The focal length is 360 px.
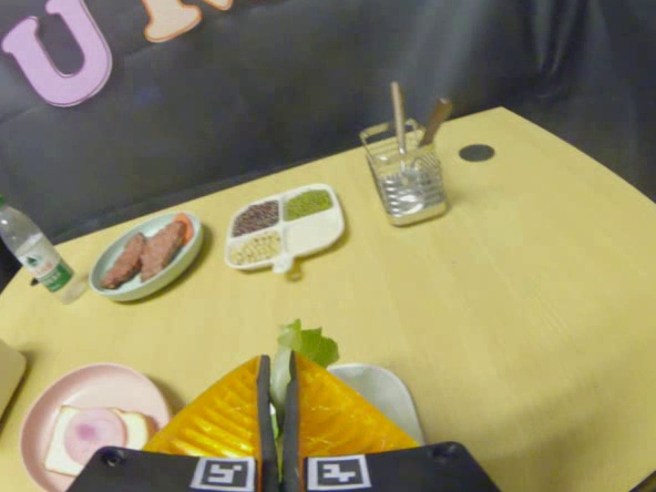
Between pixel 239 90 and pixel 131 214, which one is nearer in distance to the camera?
pixel 239 90

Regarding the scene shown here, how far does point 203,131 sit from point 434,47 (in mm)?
520

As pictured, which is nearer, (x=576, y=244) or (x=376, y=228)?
(x=576, y=244)

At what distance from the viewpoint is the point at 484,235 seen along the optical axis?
1.252ft

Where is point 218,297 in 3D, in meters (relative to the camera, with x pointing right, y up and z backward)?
(-0.133, -0.075, -0.430)

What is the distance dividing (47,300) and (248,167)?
53.3 cm

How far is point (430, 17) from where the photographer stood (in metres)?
0.543

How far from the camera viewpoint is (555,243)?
0.333 meters

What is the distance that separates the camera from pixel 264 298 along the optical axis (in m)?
0.408

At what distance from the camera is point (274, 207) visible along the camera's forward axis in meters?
0.535

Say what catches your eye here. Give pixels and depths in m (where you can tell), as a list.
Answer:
- pale tray (391, 396): 0.255 m
- yellow table (563, 324): 0.261 m
- pink plate (95, 383): 0.322 m
- water bottle (31, 248)
- leafy greens (306, 344)

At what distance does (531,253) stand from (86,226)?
38.16 inches

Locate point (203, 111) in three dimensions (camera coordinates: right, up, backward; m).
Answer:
(-0.255, 0.320, -0.675)

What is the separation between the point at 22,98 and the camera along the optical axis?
0.579 m

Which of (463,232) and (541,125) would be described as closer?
(463,232)

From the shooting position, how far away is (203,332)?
0.385m

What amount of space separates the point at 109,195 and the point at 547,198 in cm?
90.3

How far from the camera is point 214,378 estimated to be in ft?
1.069
